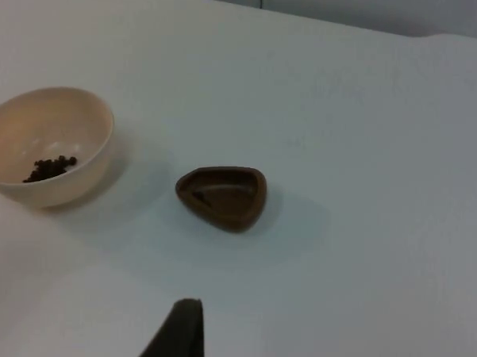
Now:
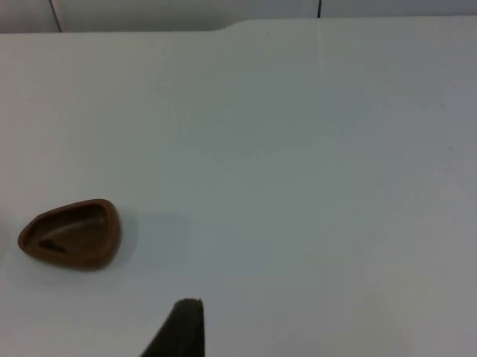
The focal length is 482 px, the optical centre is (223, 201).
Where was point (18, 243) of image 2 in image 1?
[176, 187]
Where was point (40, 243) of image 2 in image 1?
[193, 193]
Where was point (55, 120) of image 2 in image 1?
[234, 89]
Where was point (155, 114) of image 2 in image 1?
[327, 105]
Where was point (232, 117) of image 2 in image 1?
[405, 127]
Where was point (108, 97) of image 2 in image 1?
[287, 79]
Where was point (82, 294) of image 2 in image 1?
[216, 249]
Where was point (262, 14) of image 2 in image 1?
[467, 31]
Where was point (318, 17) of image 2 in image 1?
out of view
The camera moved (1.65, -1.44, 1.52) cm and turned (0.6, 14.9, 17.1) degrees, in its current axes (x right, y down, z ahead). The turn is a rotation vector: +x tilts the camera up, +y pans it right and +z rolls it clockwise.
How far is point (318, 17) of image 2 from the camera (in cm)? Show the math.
Same point in image 1: out of view, so can't triangulate
Depth by eye: about 72.1 cm
